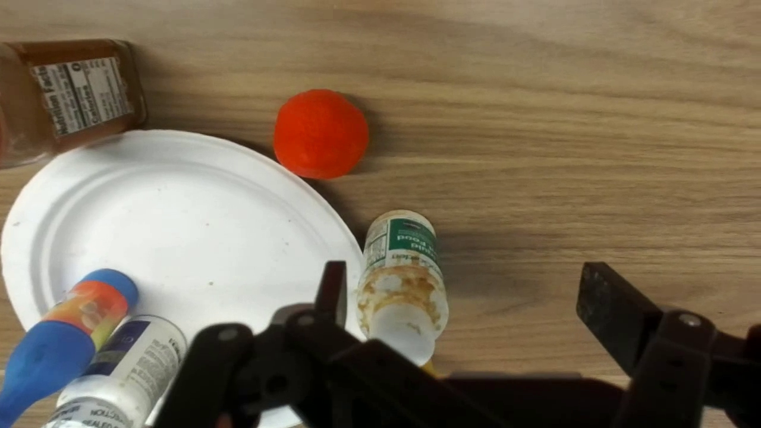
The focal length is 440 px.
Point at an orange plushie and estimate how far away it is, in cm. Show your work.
Pixel: (321, 134)
Endpoints: (274, 131), (368, 137)
Size in the image = √((368 − 274)² + (137 − 131)²) = 94 px
Physical size ≈ 4.4 cm
Depth = focal length × physical size ÷ size in the image = 440 × 4.4 ÷ 94 = 20.6 cm
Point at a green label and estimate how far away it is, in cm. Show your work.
Pixel: (414, 236)
Endpoints: (389, 232), (435, 244)
Size in the image = √((435 − 389)² + (244 − 232)²) = 48 px
Physical size ≈ 2.6 cm
Depth = focal length × physical size ÷ size in the image = 440 × 2.6 ÷ 48 = 23.8 cm
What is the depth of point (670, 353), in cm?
9.4
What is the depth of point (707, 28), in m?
0.212
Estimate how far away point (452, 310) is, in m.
0.283
